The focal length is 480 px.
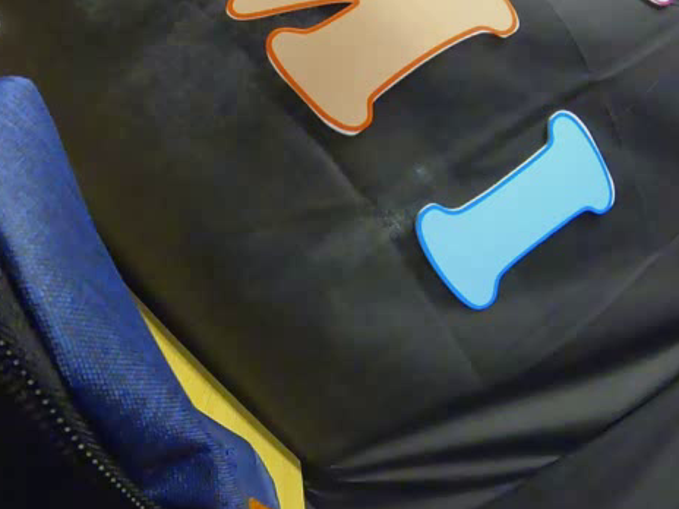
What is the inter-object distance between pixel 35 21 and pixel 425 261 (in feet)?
1.99

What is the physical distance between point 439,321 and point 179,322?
13.46 inches

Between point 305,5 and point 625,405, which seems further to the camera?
point 625,405

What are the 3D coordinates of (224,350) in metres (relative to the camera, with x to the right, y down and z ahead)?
(-0.148, 0.142, 0.584)

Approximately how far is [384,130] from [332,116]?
6.1cm

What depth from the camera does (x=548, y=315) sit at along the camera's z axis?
64.0cm

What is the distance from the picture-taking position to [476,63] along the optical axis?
50.4 cm

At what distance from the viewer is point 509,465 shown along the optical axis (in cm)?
72.9

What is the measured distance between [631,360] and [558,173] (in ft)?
1.47

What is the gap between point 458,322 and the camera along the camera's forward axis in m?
0.61

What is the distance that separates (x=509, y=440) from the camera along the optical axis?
70.3 cm

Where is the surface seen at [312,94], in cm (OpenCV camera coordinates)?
(-2.3, -20.5, 50.1)

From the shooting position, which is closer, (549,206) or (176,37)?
(176,37)

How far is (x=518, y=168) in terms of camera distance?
55.8 centimetres

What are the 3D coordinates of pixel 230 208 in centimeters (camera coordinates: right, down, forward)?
(-12.5, -6.2, 53.2)

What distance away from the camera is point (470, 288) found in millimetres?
599

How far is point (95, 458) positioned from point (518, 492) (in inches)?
35.90

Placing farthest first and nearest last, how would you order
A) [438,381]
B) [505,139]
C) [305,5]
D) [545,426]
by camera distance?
[545,426] > [438,381] > [505,139] > [305,5]

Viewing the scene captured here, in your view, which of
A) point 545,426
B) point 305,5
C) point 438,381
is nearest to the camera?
point 305,5

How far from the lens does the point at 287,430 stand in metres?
0.63

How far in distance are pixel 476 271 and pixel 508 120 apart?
8.70 inches

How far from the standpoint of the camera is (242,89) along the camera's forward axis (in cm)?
49.2

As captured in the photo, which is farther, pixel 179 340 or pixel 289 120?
pixel 179 340
